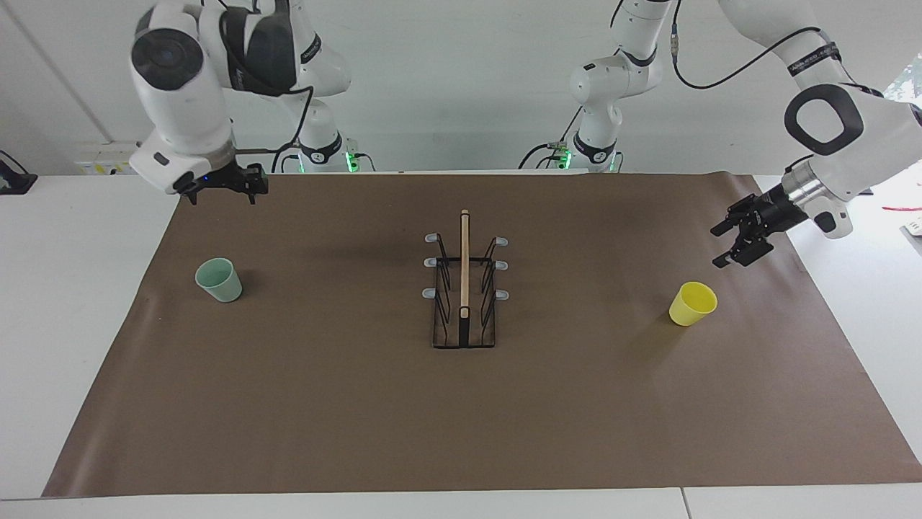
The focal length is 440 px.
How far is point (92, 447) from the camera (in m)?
0.808
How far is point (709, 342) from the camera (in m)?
0.958
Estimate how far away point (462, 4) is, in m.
1.478
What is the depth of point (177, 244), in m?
1.080
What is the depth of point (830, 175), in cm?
67.9
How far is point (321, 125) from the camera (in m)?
1.220
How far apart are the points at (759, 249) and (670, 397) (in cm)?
33.0
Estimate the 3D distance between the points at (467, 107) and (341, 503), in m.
1.492
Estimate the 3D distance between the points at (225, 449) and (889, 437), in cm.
126.1
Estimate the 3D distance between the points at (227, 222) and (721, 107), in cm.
191.4
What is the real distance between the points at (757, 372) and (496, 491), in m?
0.601
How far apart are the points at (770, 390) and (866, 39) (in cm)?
159.0
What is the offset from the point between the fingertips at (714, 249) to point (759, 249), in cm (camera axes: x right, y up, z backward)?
1.6, -0.4, 10.9
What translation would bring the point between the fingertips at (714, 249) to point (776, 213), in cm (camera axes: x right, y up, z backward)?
3.4, 5.7, 12.4
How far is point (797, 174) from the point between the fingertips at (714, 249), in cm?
19.9
